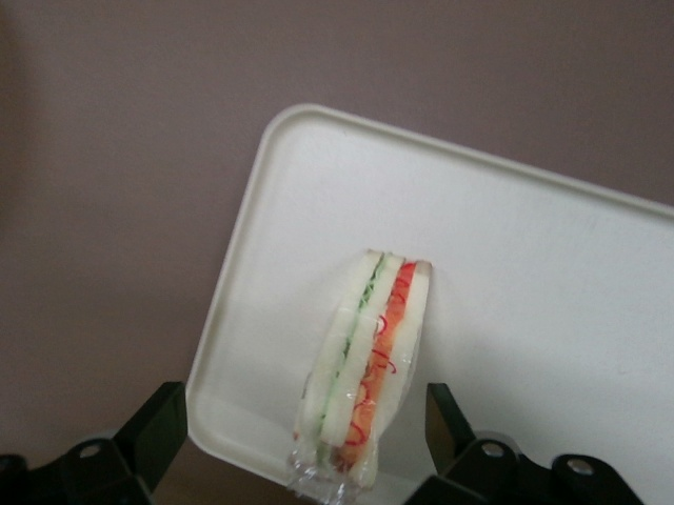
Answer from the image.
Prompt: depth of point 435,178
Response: 28.1 cm

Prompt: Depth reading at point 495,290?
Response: 27.7 cm

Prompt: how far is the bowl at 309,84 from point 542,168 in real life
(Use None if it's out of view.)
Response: None

